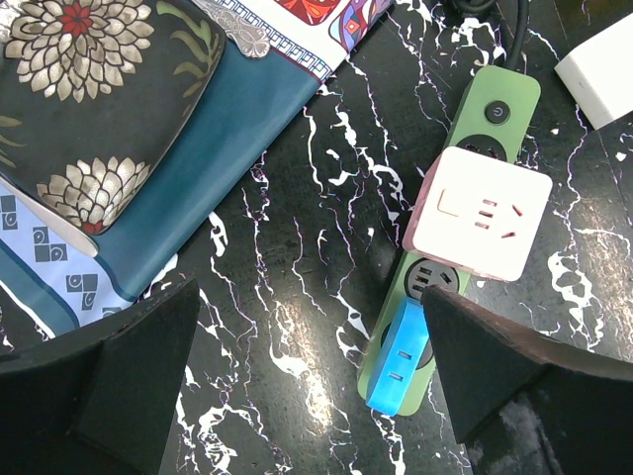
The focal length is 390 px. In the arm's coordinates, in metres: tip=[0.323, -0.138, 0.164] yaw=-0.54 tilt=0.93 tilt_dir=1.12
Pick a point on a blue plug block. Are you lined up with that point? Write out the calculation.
Blue plug block: at (407, 336)
Where the gripper would land if lowered vertically: (337, 277)
Gap right in the image: about 0.044 m
Gap up in the image: about -0.028 m
Image right, in the arm's axes = (cos(yaw), sin(yaw)) = (cos(-0.54), sin(-0.54)) = (0.858, -0.514)
Image up, in the arm's axes = (-sin(yaw), cos(yaw)) = (0.514, 0.858)
Move = gap right * image right + gap up * image up = 0.044 * (0.858, -0.514) + (-0.028) * (0.514, 0.858) = (0.023, -0.047) m
Goal = tip + move = (0.323, -0.138) + (0.023, -0.047) = (0.346, -0.185) m
Distance to move = sqrt(0.023^2 + (-0.047)^2) = 0.052 m
Lined up (within 0.02 m)? 0.052 >= 0.02, so no
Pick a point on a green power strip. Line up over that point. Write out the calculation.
Green power strip: at (497, 106)
Where the gripper would land if lowered vertically: (337, 277)
Gap right in the image: about 0.110 m
Gap up in the image: about 0.118 m
Image right, in the arm's axes = (cos(yaw), sin(yaw)) = (cos(-0.54), sin(-0.54)) = (0.858, -0.514)
Image up, in the arm's axes = (-sin(yaw), cos(yaw)) = (0.514, 0.858)
Move = gap right * image right + gap up * image up = 0.110 * (0.858, -0.514) + 0.118 * (0.514, 0.858) = (0.155, 0.045) m
Goal = tip + move = (0.323, -0.138) + (0.155, 0.045) = (0.478, -0.093) m
Distance to move = sqrt(0.155^2 + 0.045^2) = 0.161 m
Lined up to begin with (within 0.02 m)? 0.161 >= 0.02, so no
